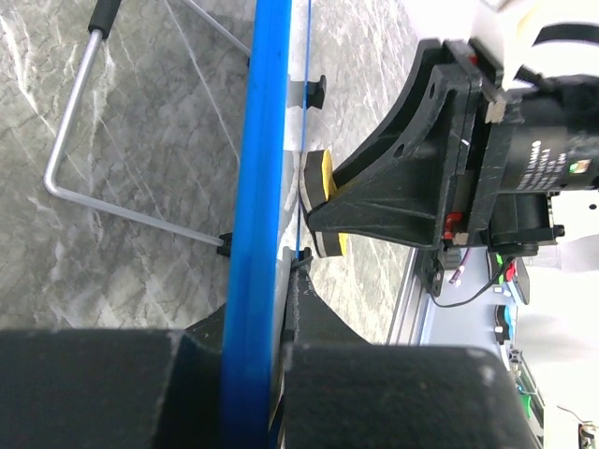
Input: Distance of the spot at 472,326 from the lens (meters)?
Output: About 0.631 meters.
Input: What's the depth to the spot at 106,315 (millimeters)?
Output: About 188 millimeters.
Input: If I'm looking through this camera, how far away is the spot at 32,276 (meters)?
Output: About 0.166 meters.
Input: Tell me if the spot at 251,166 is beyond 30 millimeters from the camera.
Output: Yes.
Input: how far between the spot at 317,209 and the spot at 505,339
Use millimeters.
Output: About 701 millimeters.
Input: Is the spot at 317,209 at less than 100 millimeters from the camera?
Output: No.
